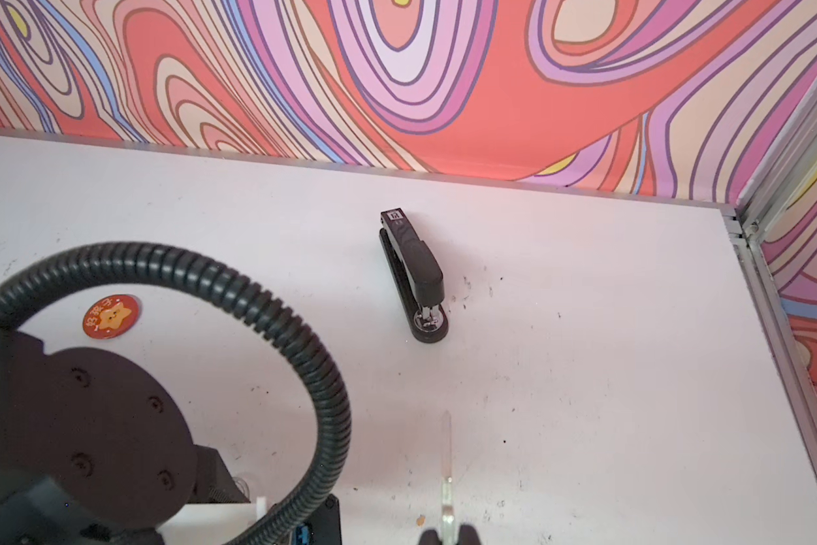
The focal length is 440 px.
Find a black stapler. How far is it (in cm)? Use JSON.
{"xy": [413, 264], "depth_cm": 40.2}
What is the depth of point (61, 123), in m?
0.638
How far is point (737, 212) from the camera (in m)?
0.575
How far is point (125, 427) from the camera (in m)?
0.137
